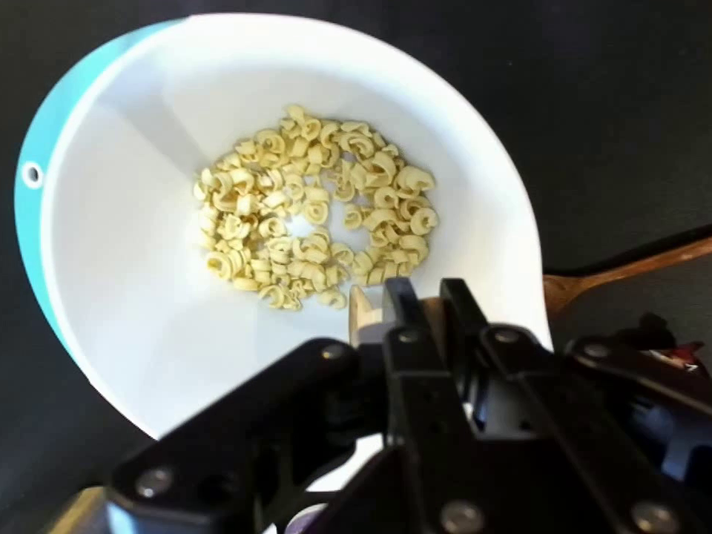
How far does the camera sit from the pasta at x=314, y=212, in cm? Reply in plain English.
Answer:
Roughly 43.4 cm from the viewpoint.
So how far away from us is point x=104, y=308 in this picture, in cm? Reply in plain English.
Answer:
It's 35.5 cm away.
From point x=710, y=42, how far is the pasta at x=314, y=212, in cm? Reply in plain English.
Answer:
Just about 30.2 cm.
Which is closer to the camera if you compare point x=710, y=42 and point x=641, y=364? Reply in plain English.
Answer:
Point x=641, y=364 is in front.
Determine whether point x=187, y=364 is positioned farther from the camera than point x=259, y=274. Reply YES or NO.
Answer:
NO
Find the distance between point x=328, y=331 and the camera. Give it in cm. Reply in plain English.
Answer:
Around 43.8 cm.
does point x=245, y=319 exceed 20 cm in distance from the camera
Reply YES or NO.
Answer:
YES
